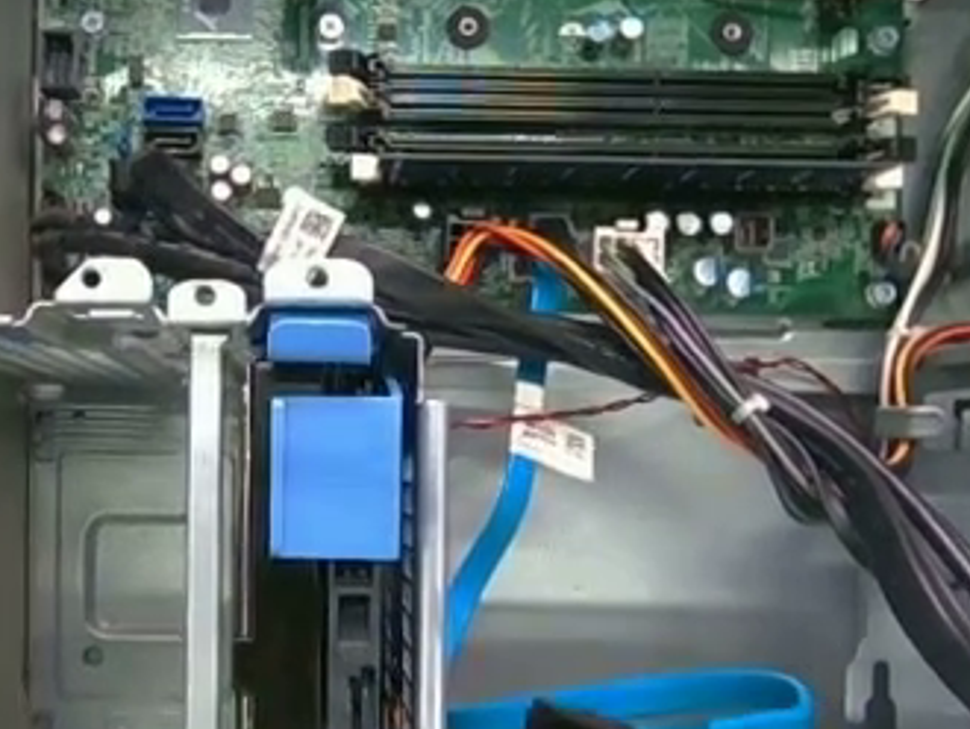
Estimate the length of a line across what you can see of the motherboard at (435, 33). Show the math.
Real span ≈ 24.2 cm
Edges: (45, 33), (903, 33)
Span in pixels = 903 - 45 = 858 px
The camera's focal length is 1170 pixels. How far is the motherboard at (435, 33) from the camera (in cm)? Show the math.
Distance from the camera = focal length * real span / span in pixels = 1170 * 24.2 / 858 = 33.0 cm
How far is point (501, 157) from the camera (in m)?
0.311
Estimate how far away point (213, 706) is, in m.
0.191
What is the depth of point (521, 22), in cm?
33.0
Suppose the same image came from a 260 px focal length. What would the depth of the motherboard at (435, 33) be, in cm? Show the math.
Distance from the camera = focal length * real span / span in pixels = 260 * 24.2 / 858 = 7.3 cm
